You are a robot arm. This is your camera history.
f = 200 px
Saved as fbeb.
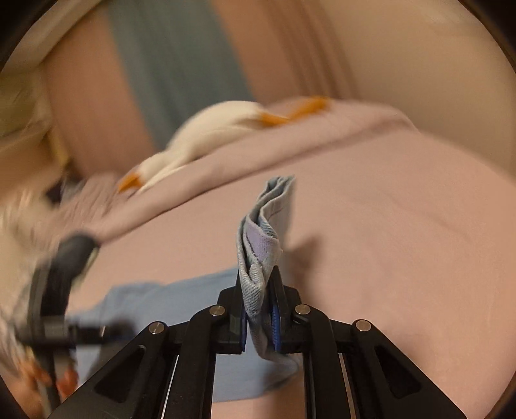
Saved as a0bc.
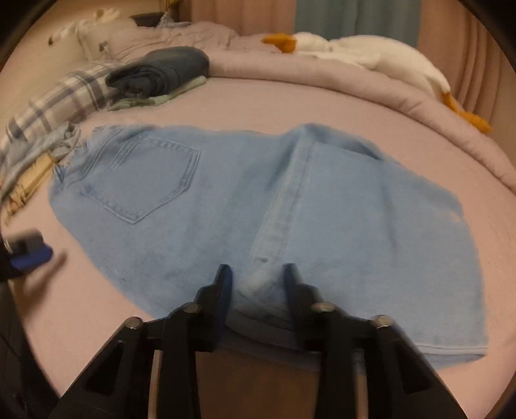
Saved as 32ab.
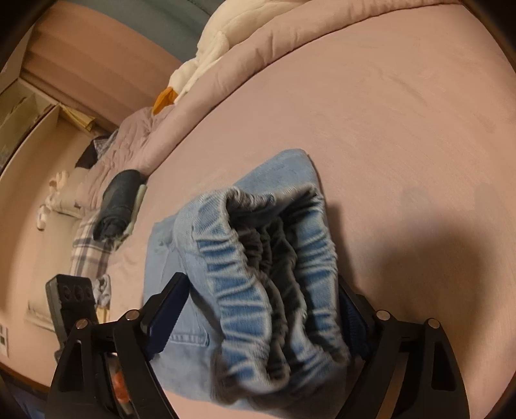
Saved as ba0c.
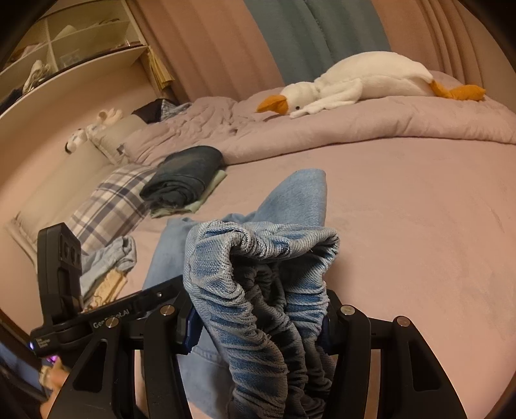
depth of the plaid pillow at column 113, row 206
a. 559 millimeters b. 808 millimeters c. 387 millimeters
a
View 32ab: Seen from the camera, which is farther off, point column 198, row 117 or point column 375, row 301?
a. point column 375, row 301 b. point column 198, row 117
b
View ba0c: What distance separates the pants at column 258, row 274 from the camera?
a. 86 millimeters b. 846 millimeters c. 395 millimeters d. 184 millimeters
a
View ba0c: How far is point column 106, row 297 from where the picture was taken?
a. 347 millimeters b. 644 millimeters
a
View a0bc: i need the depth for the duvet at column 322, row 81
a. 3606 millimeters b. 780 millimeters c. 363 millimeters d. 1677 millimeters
c
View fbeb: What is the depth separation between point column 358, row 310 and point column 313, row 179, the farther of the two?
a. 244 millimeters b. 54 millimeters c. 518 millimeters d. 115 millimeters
a
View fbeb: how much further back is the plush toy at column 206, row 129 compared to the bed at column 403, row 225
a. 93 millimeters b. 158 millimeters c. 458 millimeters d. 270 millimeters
c
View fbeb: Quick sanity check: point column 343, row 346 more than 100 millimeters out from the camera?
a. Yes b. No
b
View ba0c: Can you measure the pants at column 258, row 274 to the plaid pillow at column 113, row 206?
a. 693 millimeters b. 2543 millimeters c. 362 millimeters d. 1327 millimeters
a
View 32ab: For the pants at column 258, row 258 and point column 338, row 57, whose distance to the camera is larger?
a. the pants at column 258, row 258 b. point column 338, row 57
b
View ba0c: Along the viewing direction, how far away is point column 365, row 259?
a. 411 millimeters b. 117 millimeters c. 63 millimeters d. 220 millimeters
d
